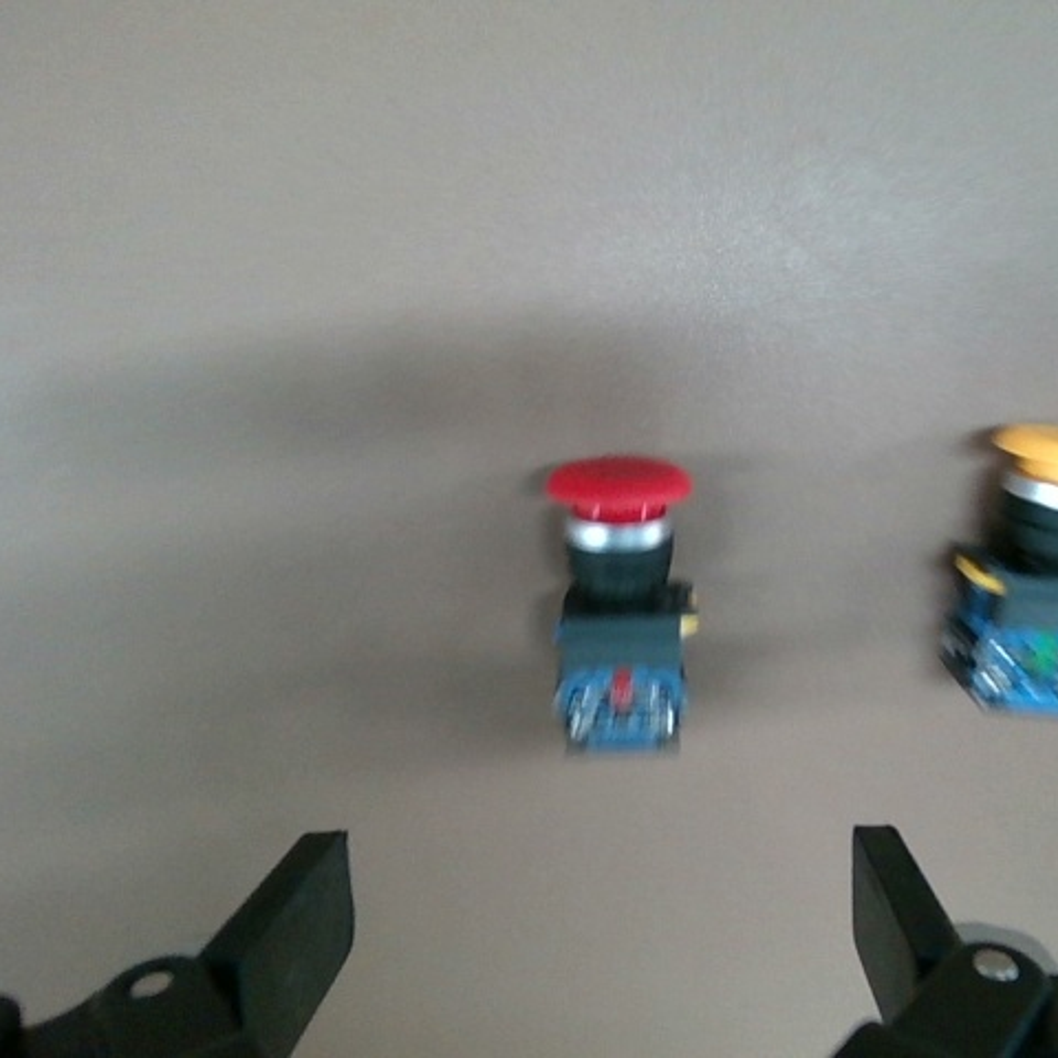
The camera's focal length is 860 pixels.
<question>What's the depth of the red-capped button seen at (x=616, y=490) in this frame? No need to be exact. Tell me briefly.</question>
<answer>9in, roughly.</answer>
